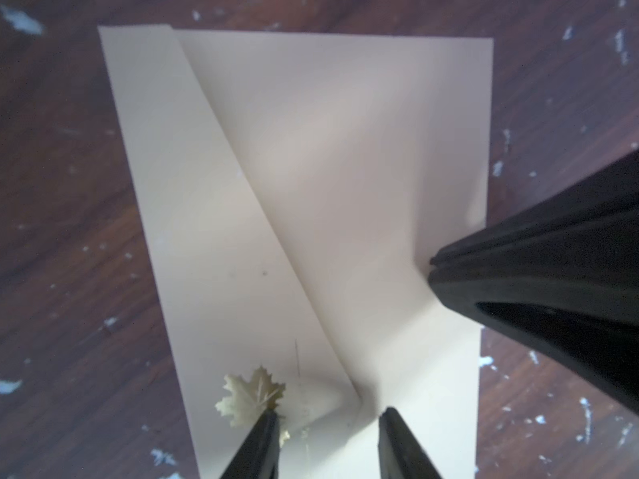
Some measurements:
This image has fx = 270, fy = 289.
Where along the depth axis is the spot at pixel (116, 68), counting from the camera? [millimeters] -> 70 mm
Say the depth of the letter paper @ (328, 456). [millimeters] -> 99 mm
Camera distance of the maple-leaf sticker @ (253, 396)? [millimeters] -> 90 mm
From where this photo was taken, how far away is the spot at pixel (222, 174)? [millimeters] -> 79 mm
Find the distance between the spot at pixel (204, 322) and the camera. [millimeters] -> 84 mm
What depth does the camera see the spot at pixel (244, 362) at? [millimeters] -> 88 mm
